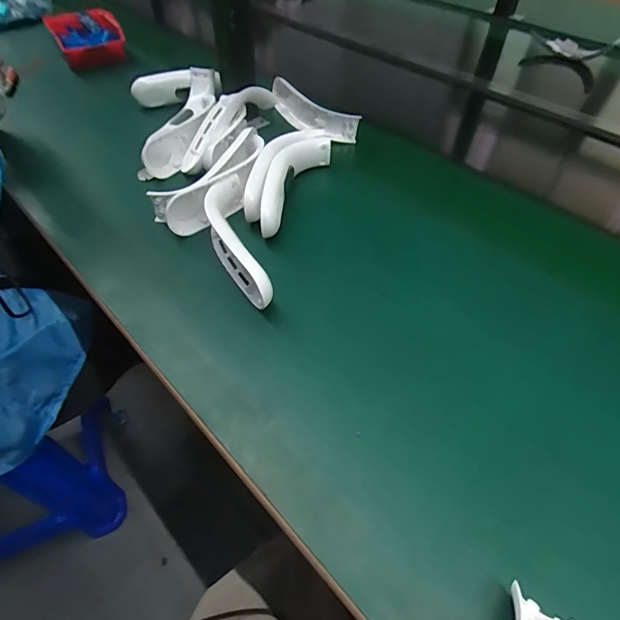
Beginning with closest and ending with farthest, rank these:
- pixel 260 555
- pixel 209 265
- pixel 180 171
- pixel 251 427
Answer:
pixel 251 427 → pixel 209 265 → pixel 260 555 → pixel 180 171

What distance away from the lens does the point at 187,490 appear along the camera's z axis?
1.050 m

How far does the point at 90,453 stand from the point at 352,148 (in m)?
0.996

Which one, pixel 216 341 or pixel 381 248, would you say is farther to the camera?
pixel 381 248

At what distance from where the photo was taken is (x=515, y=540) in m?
0.295

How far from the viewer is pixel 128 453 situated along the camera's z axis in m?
1.084

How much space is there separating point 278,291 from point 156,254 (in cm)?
15.9

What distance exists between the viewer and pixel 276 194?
1.603 feet

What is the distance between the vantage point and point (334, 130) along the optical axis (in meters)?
0.665

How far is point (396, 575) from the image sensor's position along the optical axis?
0.276 metres

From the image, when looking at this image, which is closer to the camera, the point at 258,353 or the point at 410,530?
the point at 410,530

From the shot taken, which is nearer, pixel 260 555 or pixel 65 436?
pixel 260 555

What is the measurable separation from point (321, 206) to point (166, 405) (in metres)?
0.846

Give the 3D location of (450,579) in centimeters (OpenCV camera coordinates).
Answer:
(9.5, 18.1, 27.3)

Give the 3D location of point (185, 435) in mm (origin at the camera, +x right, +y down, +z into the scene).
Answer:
(-341, 344, 1116)

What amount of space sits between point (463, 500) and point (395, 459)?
0.057 metres

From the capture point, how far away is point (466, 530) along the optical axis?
29.6 cm

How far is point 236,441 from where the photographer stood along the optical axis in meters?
0.331

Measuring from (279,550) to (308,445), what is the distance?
272 millimetres

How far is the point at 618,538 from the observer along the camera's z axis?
295 mm

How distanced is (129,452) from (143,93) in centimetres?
87.1

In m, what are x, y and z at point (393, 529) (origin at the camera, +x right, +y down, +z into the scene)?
(0.060, 0.158, 0.293)

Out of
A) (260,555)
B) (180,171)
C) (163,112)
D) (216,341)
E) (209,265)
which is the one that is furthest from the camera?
(163,112)
